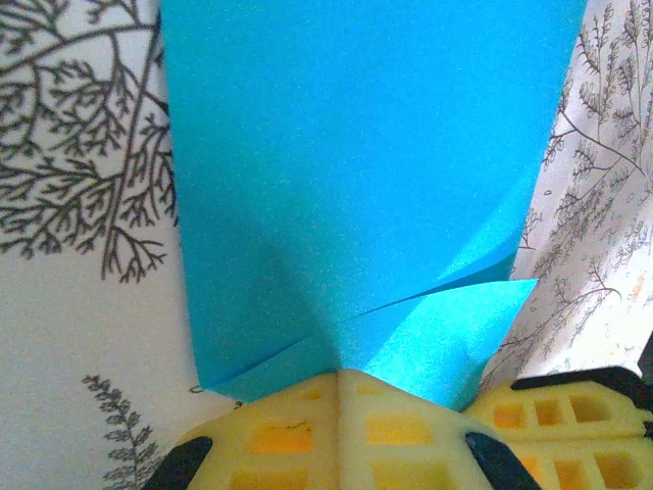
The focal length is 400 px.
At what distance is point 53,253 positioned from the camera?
0.165ft

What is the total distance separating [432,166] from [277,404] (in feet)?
0.187

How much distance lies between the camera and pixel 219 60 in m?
0.053

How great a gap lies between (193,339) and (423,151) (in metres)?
0.057

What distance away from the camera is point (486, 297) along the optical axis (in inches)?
4.49

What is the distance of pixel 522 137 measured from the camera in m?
0.102

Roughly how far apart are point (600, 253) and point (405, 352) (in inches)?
5.09

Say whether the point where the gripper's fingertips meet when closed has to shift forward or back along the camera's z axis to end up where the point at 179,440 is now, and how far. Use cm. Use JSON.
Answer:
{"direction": "back", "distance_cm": 2.5}

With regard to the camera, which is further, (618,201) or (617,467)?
(618,201)

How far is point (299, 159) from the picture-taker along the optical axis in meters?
0.065

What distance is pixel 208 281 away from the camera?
6.3 centimetres

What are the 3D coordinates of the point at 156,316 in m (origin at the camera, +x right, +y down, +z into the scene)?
(-0.027, 0.011, 0.062)

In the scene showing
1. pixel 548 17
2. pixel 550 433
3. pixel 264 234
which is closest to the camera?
pixel 264 234

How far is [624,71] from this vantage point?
131 millimetres

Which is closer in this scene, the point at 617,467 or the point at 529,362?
the point at 617,467

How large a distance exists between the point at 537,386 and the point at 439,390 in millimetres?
42

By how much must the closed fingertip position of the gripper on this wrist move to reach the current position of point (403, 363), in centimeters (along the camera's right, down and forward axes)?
(1.7, -0.3, 1.0)

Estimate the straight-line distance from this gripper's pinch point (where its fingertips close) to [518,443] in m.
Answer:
0.068

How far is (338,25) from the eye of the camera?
0.061m

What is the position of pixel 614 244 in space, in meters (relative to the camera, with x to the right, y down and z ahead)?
(0.134, -0.001, 0.186)

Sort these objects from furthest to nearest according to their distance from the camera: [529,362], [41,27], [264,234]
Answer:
[529,362], [264,234], [41,27]

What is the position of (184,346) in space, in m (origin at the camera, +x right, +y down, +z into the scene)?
(-0.024, 0.017, 0.066)

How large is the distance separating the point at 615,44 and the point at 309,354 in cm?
13.1

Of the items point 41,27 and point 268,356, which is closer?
point 41,27

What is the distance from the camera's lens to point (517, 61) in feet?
0.295

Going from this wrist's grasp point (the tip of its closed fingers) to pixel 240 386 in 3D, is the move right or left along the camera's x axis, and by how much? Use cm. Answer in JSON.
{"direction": "left", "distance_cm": 1.9}

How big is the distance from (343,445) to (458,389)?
0.258ft
